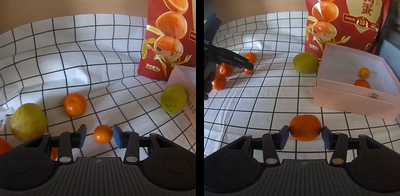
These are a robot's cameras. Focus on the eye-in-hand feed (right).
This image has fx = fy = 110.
**Question:** What distance is there between the round orange mandarin fruit at (305, 128) and the open pale pink cardboard box at (356, 102) in centimeters? No need to be exact. Just the number.
**Answer:** 12

**Question:** Is the round orange mandarin fruit at (305, 128) more remote from the camera than the open pale pink cardboard box at (356, 102)? True or false?
**Answer:** False

**Question:** what is distance of the large green-yellow lemon at (306, 62) to the camera
(Unit: centimeters) No need to be exact. Just the number.
**Answer:** 27

**Question:** Distance of the black grid at (273, 93) from the lens in centimeters? No need to be exact. Just the number.
**Answer:** 25

**Question:** What's the distance from my viewpoint to the spot at (276, 97) in centimeters? No need to be exact. Just the number.
**Answer:** 24

**Question:** Quick one: depth of the tall red printed bag at (346, 22) in centimeters? No need to be exact. Just the number.
**Answer:** 26

**Question:** What depth would a depth sensor at the camera report for the spot at (266, 125) in centimeters? No need to be exact. Just the number.
**Answer:** 20

**Question:** From where this photo was taken, how far away is the spot at (271, 90) in centimeters? No need to be exact. Just the number.
**Answer:** 26

